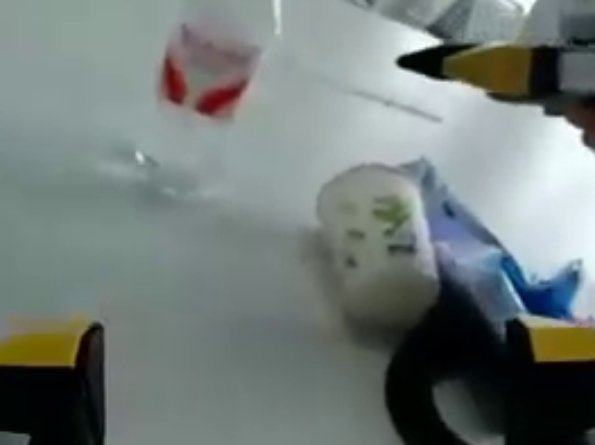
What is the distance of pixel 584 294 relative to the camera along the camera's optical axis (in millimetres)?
319

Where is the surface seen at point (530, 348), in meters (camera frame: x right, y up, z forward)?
(0.051, -0.030, 0.095)

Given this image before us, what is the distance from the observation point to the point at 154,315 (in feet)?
0.736

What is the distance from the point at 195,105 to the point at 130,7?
13.10 inches

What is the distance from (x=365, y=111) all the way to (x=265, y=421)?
0.418m

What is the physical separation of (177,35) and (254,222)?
0.130 metres

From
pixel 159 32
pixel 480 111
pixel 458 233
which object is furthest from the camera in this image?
pixel 480 111

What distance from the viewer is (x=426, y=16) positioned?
111.01 inches

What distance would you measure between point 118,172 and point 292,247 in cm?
12.0

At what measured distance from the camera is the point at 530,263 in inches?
17.24

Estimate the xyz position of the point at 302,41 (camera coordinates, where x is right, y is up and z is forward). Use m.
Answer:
(0.007, 0.262, 0.662)

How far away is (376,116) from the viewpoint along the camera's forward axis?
55.7 centimetres

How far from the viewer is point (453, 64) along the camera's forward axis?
23.2 cm

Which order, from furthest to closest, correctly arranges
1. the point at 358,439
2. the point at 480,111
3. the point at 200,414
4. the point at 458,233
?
1. the point at 480,111
2. the point at 458,233
3. the point at 358,439
4. the point at 200,414

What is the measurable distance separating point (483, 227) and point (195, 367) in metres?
0.299

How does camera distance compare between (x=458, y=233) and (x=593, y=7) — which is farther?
(x=458, y=233)

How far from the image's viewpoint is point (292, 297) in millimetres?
276

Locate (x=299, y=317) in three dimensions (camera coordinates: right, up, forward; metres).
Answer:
(0.001, -0.054, 0.267)

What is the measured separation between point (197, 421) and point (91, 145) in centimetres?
19.2

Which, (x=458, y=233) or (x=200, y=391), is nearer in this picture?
(x=200, y=391)

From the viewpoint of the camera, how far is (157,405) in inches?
7.48

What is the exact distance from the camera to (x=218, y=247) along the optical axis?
0.919 ft

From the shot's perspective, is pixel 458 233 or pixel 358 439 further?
pixel 458 233
